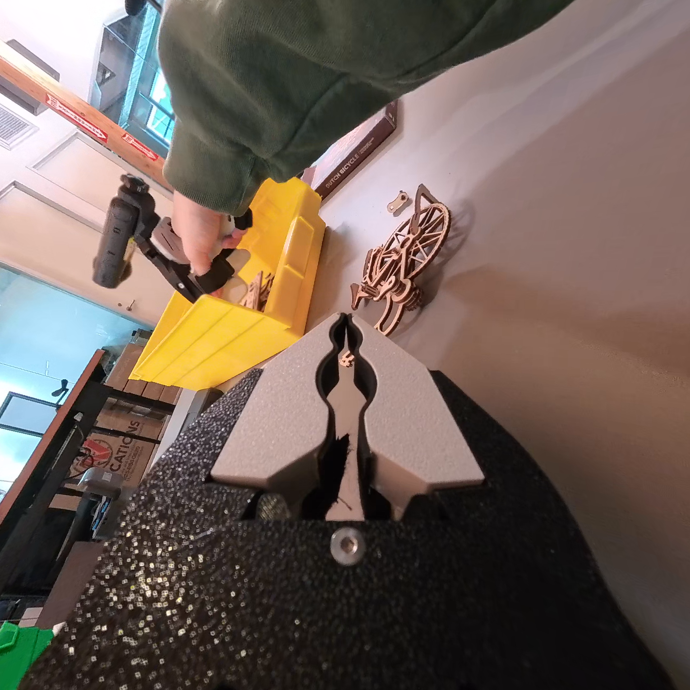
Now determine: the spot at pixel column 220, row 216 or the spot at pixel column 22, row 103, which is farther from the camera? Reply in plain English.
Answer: The spot at pixel column 22, row 103, by depth.
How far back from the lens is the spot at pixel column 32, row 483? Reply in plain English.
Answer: Close to 116.5 cm.
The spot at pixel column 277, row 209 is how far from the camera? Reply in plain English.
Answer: It's about 39.5 cm away.
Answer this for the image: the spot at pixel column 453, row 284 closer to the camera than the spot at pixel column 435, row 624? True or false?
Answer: false
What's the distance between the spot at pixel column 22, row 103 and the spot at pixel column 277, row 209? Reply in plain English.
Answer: approx 556.0 cm
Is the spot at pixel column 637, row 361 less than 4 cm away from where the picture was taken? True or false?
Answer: false
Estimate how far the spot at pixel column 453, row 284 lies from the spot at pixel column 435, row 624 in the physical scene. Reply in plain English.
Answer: Just about 17.0 cm.
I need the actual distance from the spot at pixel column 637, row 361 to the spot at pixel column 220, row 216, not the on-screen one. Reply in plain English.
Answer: It comes to 34.1 cm.
